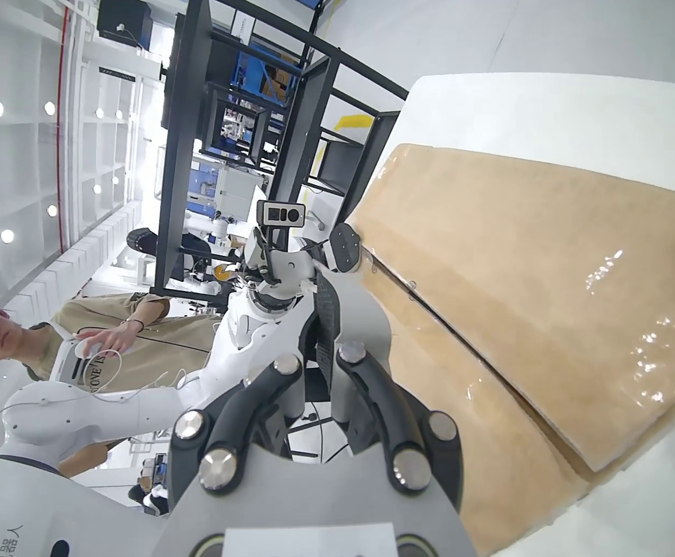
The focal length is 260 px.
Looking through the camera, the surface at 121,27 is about 96 in away.
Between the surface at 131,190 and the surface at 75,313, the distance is 202 in.
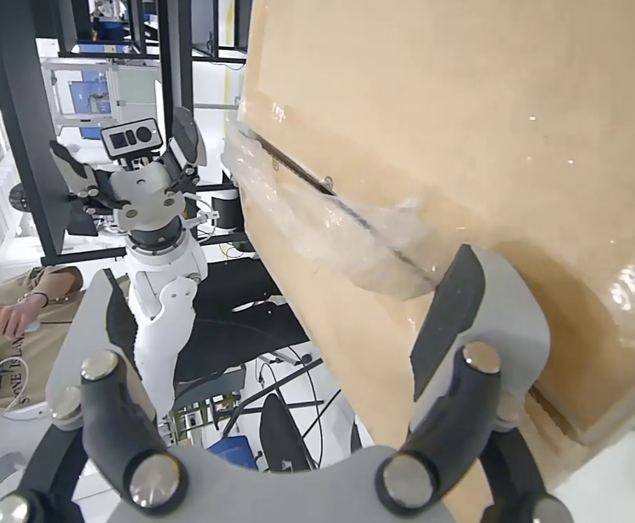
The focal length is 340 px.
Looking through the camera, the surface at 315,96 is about 7 in away.
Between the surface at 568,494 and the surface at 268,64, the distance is 15 in.
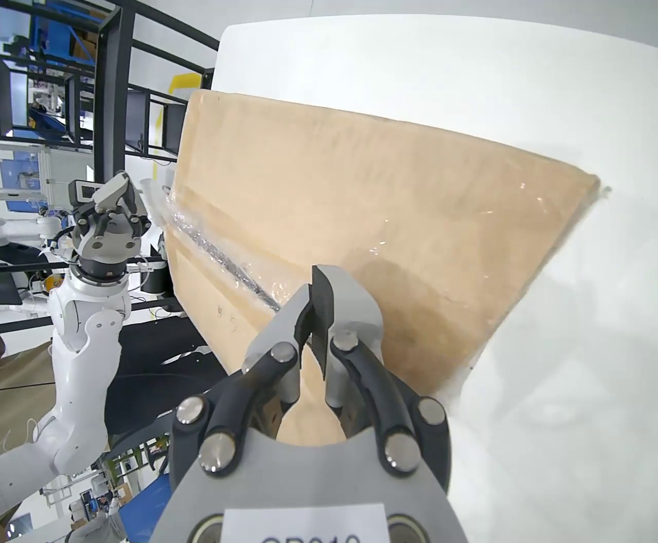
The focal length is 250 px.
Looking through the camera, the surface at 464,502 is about 10 in away.
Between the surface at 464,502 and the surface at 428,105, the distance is 17 in.
